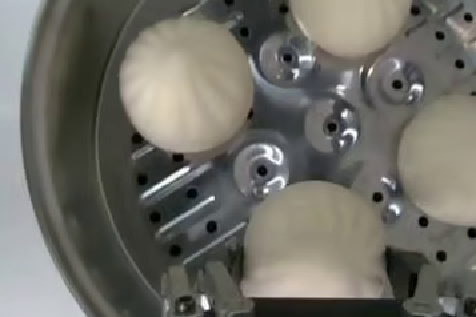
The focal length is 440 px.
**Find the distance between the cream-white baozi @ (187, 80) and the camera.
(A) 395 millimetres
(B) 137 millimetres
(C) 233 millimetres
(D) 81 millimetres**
(C) 233 millimetres

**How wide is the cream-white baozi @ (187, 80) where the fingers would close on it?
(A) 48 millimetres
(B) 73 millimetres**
(B) 73 millimetres

